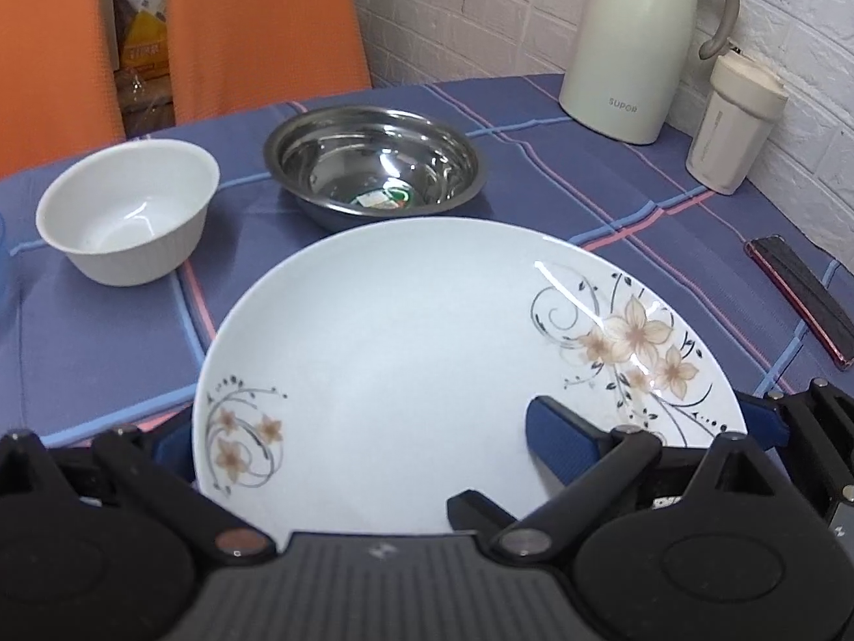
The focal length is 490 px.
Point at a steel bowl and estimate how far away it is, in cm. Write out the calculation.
Pixel: (374, 163)
Edges: (263, 148), (484, 176)
Size in pixels = √((484 − 263)² + (176 − 148)²) = 223 px
True size ≈ 14.1 cm
Distance = focal length × true size / size in pixels = 490 × 14.1 / 223 = 31.0 cm
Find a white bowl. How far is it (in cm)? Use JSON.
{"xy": [128, 212], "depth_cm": 28.9}
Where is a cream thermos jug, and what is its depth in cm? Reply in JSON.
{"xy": [639, 25], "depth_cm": 39.5}
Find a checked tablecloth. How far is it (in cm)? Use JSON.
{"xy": [79, 371], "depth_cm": 21.1}
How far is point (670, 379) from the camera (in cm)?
15.2
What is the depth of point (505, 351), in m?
0.177
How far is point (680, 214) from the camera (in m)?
0.384
